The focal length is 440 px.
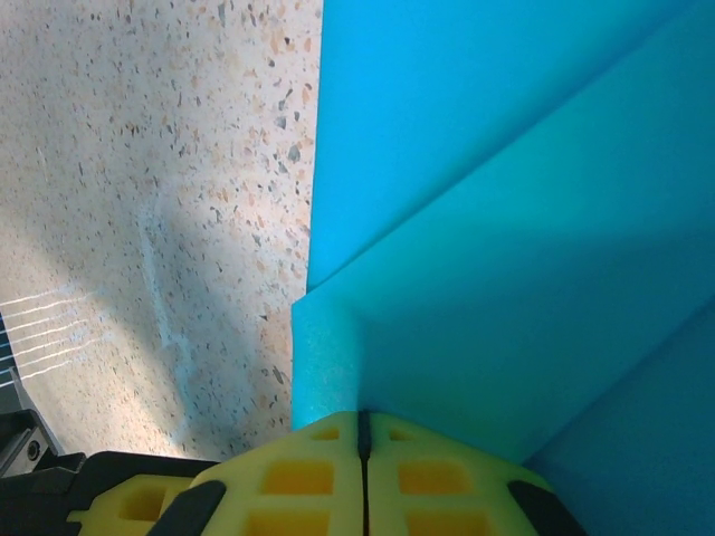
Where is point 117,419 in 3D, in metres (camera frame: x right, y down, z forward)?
(-0.138, 0.084, 0.248)

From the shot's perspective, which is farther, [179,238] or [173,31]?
[179,238]

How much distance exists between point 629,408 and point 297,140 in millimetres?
72

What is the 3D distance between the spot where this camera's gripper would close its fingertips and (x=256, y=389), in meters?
0.045

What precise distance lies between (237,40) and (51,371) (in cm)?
37.9

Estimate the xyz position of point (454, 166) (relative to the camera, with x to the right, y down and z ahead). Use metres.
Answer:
(0.014, -0.015, 0.063)

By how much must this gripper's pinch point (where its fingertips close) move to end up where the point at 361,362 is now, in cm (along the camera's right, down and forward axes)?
(-0.1, -1.7, -0.7)

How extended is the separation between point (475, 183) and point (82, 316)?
255 mm

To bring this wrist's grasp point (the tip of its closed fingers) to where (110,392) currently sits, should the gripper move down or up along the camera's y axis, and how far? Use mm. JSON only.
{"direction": "down", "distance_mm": 34}

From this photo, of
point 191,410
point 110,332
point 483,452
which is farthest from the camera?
point 110,332

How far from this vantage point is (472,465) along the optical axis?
0.067m

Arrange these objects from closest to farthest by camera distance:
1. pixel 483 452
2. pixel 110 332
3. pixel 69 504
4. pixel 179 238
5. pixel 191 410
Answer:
pixel 483 452 < pixel 69 504 < pixel 179 238 < pixel 191 410 < pixel 110 332

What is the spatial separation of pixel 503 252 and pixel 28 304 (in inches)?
16.57

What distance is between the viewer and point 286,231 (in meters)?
0.097

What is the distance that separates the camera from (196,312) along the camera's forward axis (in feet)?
0.461

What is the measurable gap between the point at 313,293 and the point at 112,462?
3.12 inches

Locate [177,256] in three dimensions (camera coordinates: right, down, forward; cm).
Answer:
(-5.8, -0.5, 13.9)

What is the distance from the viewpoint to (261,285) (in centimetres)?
11.0

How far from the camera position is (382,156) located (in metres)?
0.071

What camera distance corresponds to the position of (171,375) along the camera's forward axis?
17.1 cm

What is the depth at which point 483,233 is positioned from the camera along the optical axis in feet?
0.201

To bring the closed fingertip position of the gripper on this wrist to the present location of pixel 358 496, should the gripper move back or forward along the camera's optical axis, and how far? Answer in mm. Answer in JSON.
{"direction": "back", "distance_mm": 34}

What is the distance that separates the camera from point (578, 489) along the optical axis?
0.061 metres

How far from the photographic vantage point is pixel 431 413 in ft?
0.252

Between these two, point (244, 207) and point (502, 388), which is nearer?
point (502, 388)
